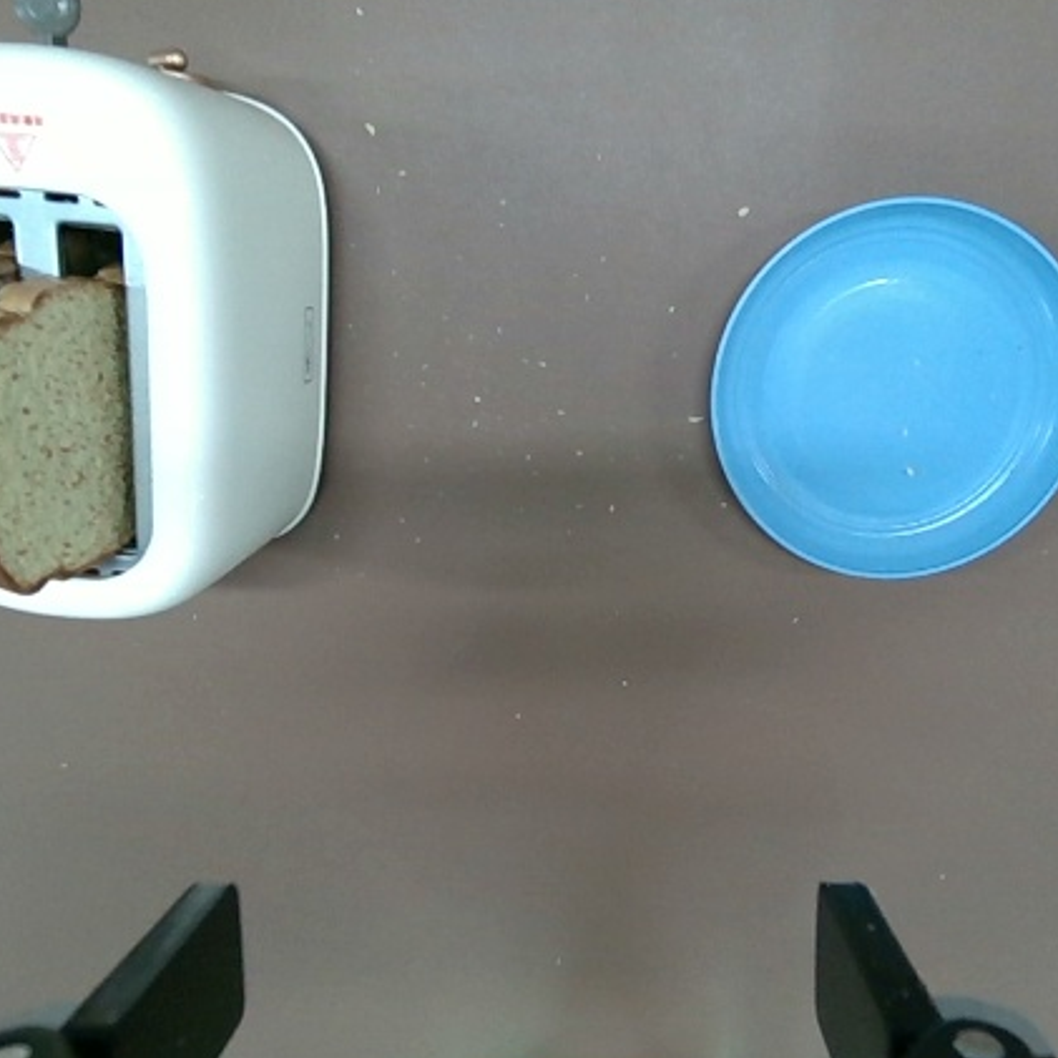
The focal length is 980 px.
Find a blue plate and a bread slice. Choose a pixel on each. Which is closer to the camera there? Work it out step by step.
Blue plate: at (905, 355), depth ≈ 51.4 cm
Bread slice: at (23, 413), depth ≈ 33.3 cm
Depths: 33.3 < 51.4
Closer: bread slice
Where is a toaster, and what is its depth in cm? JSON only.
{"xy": [86, 159], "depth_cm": 35.0}
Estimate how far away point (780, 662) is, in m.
0.571
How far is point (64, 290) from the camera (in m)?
0.346
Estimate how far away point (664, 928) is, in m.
0.626
